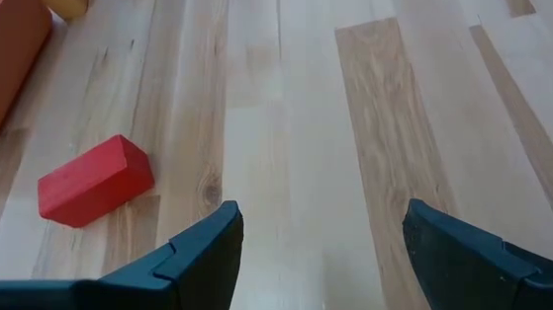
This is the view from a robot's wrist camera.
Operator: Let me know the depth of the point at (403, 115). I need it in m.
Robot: 0.200 m
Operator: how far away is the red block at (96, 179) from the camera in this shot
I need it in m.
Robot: 0.201 m
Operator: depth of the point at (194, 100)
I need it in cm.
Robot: 25.1 cm
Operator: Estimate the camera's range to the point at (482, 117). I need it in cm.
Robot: 18.5 cm
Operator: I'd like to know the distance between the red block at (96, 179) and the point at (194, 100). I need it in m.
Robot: 0.090 m
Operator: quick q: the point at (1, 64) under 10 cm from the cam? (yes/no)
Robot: No
